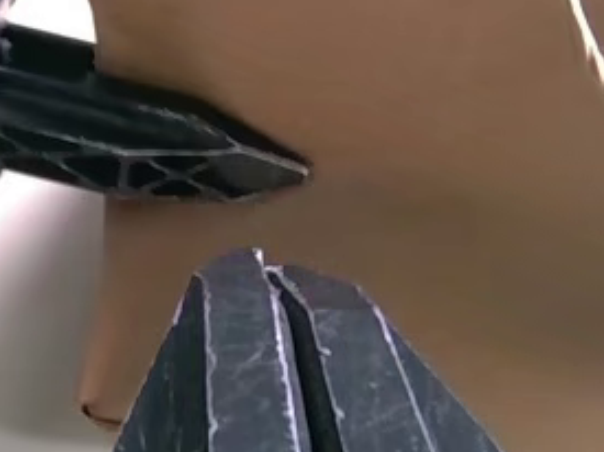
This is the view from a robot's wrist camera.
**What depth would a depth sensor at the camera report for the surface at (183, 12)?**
about 16.4 centimetres

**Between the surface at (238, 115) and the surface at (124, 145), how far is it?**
about 2.5 centimetres

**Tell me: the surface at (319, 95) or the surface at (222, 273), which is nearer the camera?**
the surface at (222, 273)

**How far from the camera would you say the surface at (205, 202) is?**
about 17.9 centimetres

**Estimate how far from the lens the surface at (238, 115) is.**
about 17.1 centimetres

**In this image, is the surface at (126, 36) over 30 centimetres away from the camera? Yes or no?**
no

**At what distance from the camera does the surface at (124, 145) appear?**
about 17.6 centimetres

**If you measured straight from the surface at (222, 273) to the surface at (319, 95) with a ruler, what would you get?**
about 9.2 centimetres

